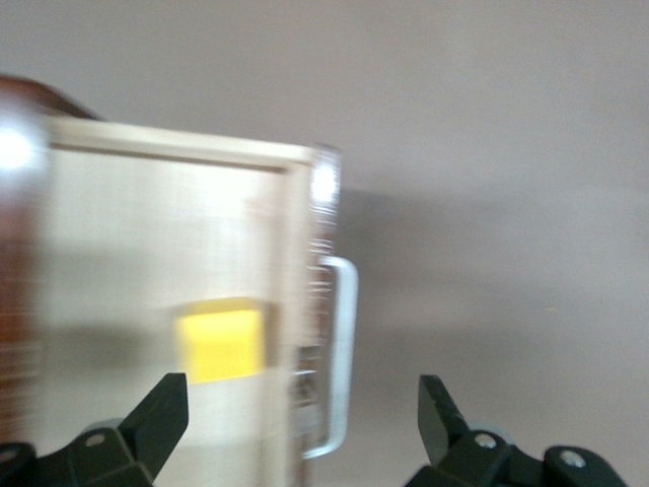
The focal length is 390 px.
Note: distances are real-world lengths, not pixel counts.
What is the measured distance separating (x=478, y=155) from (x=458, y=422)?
426 mm

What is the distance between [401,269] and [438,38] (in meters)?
0.28

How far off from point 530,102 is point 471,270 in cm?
22.3

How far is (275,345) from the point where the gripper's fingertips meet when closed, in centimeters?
8.8

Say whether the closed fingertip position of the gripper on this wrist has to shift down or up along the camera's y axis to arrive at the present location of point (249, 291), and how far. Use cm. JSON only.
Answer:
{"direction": "up", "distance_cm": 3.5}

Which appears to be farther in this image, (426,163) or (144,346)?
(426,163)

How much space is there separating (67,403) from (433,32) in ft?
1.64

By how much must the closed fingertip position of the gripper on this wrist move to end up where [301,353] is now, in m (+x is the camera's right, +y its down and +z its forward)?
(-0.006, 0.004, 0.084)

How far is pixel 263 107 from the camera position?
432 millimetres

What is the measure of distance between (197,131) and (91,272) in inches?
9.43

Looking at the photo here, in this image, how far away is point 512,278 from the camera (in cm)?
50.2

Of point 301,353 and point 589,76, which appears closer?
point 301,353

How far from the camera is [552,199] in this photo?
50.3 cm

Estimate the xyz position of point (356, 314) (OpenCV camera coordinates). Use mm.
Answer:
(34, 79, 468)

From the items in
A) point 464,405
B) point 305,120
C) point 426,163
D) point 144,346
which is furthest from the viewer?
point 464,405

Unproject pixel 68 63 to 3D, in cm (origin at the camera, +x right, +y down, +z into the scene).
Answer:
(-26.3, -18.7, 39.4)

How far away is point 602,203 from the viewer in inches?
20.35

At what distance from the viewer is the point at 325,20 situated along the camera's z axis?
0.44 meters

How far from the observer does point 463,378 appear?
0.50m

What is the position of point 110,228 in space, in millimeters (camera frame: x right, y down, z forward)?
(-127, -11, 227)

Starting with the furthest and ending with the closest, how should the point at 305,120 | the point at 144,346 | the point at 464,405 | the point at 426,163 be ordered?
the point at 464,405 → the point at 426,163 → the point at 305,120 → the point at 144,346

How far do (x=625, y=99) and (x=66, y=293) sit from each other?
2.133ft

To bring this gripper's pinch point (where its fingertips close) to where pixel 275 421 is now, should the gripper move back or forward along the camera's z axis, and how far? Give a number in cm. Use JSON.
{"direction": "forward", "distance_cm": 8.8}

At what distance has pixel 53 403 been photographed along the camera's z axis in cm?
22.8

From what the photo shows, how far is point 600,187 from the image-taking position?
51.5cm

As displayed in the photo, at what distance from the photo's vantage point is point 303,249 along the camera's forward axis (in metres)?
0.24
